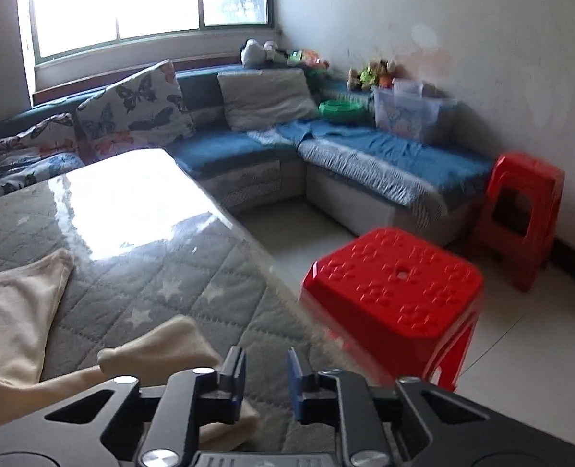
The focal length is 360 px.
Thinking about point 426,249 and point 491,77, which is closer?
point 426,249

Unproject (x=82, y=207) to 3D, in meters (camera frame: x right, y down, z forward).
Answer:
(-0.271, -0.040, 0.421)

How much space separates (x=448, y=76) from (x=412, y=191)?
0.888m

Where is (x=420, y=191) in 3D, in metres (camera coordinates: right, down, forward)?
(0.471, -0.156, 1.206)

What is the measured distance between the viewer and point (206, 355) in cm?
18.8

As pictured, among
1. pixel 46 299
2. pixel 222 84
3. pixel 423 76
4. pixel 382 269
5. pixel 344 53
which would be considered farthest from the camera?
pixel 344 53

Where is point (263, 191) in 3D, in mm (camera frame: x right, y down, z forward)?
(-115, -200, 1702)

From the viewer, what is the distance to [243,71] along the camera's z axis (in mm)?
2033

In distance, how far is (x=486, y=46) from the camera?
53.06 inches

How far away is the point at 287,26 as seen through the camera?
8.613ft

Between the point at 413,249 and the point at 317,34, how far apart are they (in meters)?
2.285

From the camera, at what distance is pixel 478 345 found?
1.035 meters

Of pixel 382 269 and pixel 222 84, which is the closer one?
pixel 382 269

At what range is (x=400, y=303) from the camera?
0.540 metres

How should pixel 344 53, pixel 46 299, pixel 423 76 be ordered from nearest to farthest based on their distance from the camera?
pixel 46 299
pixel 423 76
pixel 344 53

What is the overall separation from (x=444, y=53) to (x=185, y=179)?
5.624 feet

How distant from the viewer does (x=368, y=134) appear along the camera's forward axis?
5.707ft

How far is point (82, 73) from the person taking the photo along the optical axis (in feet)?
6.908

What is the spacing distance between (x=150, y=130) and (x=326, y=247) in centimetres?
111.4

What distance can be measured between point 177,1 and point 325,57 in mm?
1260

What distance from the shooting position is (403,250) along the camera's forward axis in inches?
26.38

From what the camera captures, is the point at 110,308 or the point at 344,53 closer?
the point at 110,308

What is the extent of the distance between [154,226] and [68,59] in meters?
2.517
